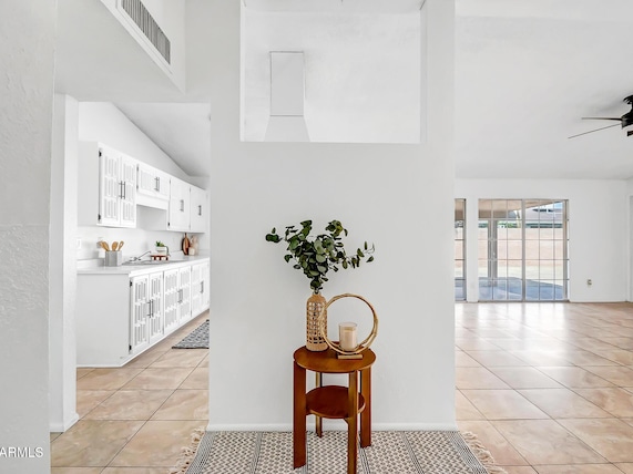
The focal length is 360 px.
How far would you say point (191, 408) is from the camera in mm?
2541

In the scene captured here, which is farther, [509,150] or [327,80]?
[509,150]

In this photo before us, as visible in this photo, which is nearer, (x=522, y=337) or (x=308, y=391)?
(x=308, y=391)

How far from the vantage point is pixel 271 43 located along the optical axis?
321cm

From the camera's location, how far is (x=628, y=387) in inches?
114

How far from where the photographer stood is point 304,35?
314 cm

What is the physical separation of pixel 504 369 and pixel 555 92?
10.5ft

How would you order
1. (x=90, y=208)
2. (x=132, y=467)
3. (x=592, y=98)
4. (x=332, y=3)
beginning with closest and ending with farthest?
(x=132, y=467)
(x=332, y=3)
(x=90, y=208)
(x=592, y=98)

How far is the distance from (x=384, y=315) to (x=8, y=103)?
6.52ft

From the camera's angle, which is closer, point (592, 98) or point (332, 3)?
point (332, 3)

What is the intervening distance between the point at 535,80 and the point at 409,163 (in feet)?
9.28

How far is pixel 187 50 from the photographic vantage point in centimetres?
222

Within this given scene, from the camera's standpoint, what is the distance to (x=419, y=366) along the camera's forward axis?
222 centimetres

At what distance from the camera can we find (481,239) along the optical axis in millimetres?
6779

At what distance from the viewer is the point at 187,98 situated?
7.44 ft

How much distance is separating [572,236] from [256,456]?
719 cm

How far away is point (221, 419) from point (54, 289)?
1284 mm

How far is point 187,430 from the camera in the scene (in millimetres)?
2246

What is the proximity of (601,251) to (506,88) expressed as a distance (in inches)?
183

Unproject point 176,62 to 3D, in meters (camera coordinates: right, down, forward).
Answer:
(-0.81, -1.02, 2.09)

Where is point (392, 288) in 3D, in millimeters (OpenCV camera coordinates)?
(475, 320, 2228)

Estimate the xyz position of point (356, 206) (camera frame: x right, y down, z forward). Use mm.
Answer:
(248, -190, 2231)

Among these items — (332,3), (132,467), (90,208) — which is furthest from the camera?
(90,208)
